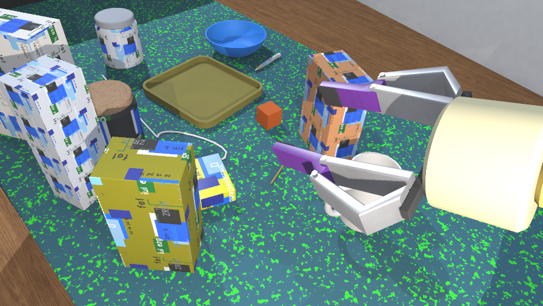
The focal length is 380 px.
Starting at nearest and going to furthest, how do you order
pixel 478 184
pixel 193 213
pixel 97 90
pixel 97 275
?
pixel 478 184, pixel 193 213, pixel 97 275, pixel 97 90

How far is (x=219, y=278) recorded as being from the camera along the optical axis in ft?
1.628

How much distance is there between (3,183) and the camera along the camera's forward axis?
0.595 meters

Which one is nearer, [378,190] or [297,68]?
[378,190]

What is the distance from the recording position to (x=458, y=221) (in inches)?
22.98

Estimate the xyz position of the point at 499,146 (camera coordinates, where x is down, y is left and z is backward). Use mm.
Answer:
(-4, -125, -210)

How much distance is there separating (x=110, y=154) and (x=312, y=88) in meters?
0.337

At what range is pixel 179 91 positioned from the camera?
795 millimetres

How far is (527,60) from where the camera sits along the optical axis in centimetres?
239.2

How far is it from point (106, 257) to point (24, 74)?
0.249 meters

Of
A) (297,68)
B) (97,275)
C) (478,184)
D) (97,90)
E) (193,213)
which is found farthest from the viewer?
(297,68)

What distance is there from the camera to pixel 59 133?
476 millimetres

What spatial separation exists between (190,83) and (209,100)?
76 millimetres

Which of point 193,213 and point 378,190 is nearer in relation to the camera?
point 378,190

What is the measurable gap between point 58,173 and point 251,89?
41.5 cm

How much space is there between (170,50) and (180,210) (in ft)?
2.026

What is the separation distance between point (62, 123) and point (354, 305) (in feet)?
1.411

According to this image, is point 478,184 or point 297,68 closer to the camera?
point 478,184

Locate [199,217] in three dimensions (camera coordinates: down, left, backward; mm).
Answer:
(85, 95, -505)

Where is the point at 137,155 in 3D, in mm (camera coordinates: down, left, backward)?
(3, 143, -409)

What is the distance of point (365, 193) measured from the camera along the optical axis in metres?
0.508

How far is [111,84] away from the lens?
23.57 inches

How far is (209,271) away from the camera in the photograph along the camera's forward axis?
0.504 metres
